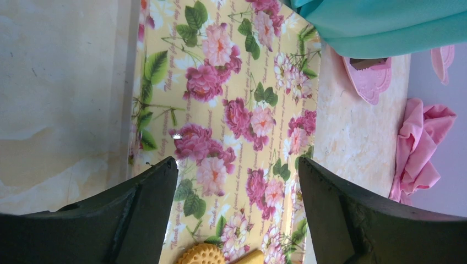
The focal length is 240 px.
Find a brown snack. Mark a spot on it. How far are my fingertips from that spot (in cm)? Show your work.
Where the fingertips would meet: pixel (237, 162), depth ~ 14.9 cm
Brown snack: pixel (205, 253), depth ~ 18.4 cm
Ahead = object depth - fingertip depth = 18.4 - 14.9 = 3.5 cm
Right of the fingertips ~ -2.5 cm
Down from the fingertips ~ 7.5 cm
Straight-line distance = sqrt(ahead**2 + right**2 + down**2) = sqrt(3.5**2 + (-2.5)**2 + 7.5**2) = 8.6 cm
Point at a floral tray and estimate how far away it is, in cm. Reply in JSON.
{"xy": [229, 56], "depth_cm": 20.3}
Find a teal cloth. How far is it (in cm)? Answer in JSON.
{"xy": [370, 28], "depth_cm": 20.4}
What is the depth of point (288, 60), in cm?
26.1
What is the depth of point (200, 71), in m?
0.185
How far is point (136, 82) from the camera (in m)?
0.140
